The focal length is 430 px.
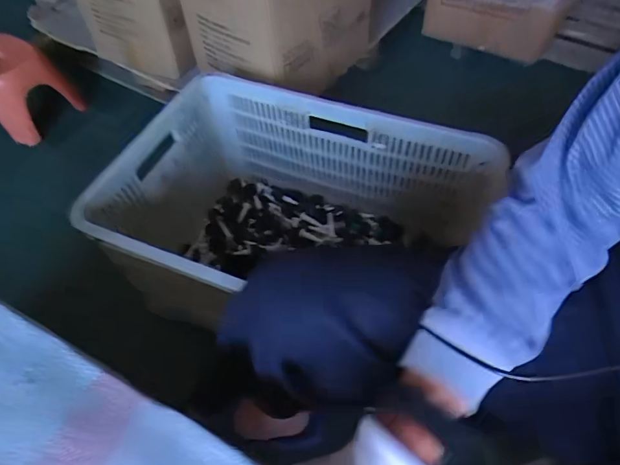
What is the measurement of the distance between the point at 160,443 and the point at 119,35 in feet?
3.830

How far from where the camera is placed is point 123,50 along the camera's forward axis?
4.052ft

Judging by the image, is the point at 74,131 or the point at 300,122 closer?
the point at 300,122

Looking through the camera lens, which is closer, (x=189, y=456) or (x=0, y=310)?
(x=189, y=456)

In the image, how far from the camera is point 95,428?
1.256ft

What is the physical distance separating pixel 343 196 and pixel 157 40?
67.5 cm

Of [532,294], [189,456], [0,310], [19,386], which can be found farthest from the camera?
[0,310]

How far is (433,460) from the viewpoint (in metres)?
0.286

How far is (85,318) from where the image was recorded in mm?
733

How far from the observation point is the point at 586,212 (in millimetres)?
311

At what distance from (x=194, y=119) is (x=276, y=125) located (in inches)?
7.29

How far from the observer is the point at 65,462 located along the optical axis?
368 millimetres

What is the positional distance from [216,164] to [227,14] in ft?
1.132

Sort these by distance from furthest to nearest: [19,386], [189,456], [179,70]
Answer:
[179,70] > [19,386] > [189,456]

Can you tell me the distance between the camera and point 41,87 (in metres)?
1.284

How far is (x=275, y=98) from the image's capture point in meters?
0.872

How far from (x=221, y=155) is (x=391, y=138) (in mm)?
425

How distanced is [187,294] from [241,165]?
419 millimetres

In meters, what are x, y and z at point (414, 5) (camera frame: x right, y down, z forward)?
(0.366, -0.796, 1.492)

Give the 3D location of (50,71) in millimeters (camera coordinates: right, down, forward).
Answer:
(-821, -509, 1344)

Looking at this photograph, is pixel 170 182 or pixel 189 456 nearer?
pixel 189 456

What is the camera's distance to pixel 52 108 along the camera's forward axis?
132.6 centimetres

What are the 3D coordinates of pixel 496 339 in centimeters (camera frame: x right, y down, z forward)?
(13.3, 7.7, 30.5)
